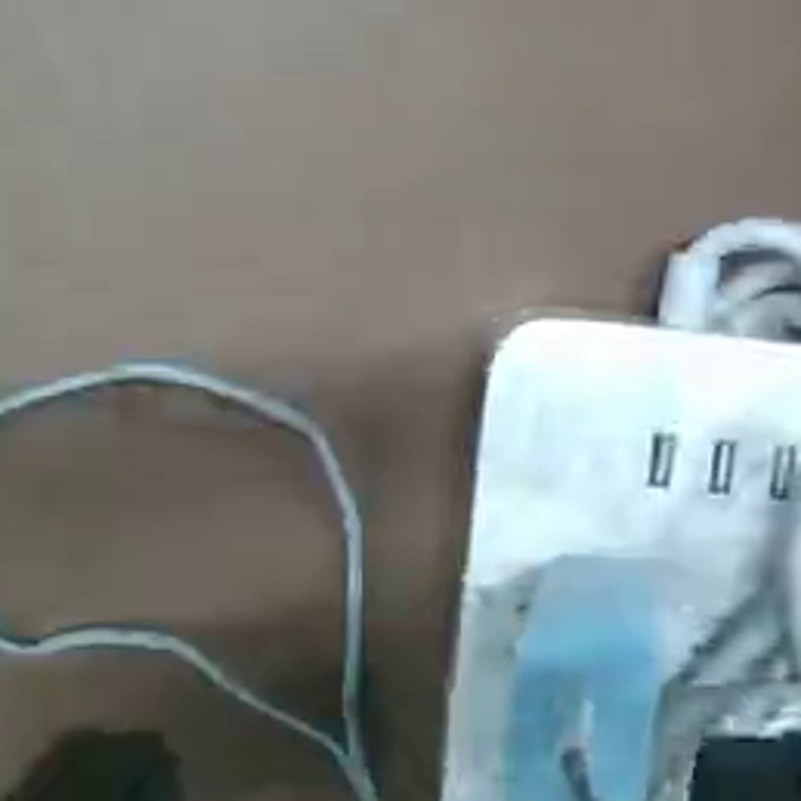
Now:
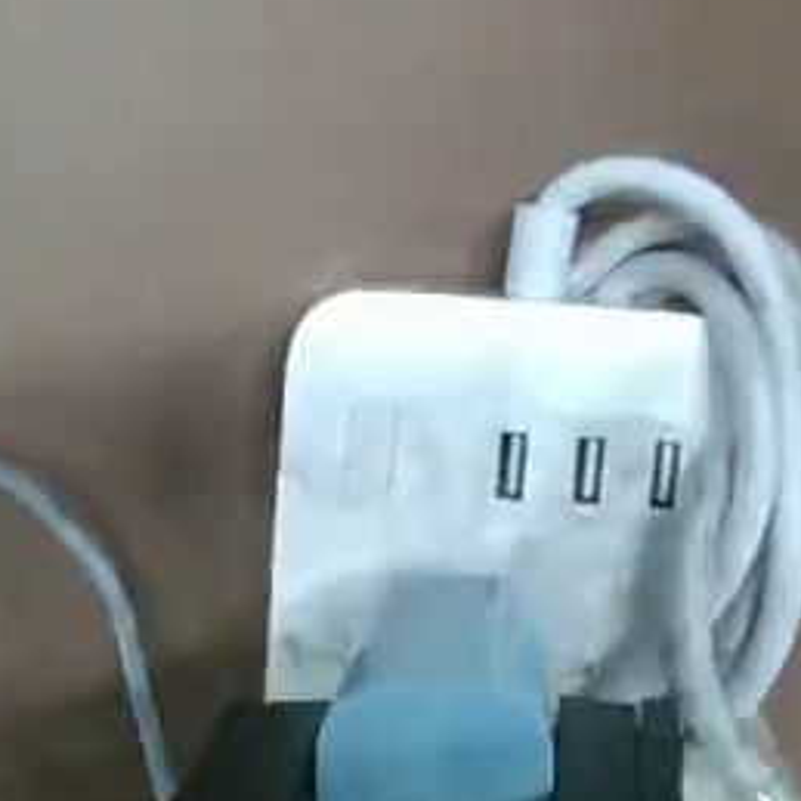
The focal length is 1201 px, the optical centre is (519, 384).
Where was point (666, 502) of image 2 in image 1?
[783, 494]
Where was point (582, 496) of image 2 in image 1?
[716, 487]
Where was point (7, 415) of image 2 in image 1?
[280, 379]
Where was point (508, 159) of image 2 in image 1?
[667, 205]
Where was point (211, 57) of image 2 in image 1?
[458, 111]
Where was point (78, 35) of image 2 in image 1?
[361, 90]
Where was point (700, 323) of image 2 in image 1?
out of view
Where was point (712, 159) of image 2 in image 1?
out of view
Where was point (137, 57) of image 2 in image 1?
[403, 109]
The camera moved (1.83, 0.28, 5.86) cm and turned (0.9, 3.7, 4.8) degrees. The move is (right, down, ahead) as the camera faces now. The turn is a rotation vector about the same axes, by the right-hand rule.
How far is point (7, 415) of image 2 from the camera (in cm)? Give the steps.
In image 1: (280, 379)
Lens distortion: small
Corrected for the turn = (280, 379) rotated by (-0.9, -3.7, -4.8) degrees = (199, 422)
Disparity in x = 199 − 7 = 192 px
Pixels from centre = 199 − 519 = -320 px
Depth = (focal length × move right − pixels from centre × move ahead) / disparity = (1201 × 1.83 − (-320) × 5.86) / 192 = (2197.83 − (-1875.2)) / 192 = 4073.03 / 192 = 21.2 cm
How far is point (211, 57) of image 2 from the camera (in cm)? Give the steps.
In image 1: (458, 111)
Lens distortion: small
Corrected for the turn = (458, 111) rotated by (-0.9, -3.7, -4.8) degrees = (358, 139)
Disparity in x = 358 − 211 = 147 px
Pixels from centre = 358 − 519 = -161 px
Depth = (focal length × move right − pixels from centre × move ahead) / disparity = (1201 × 1.83 − (-161) × 5.86) / 147 = (2197.83 − (-943.46)) / 147 = 3141.29 / 147 = 21.4 cm
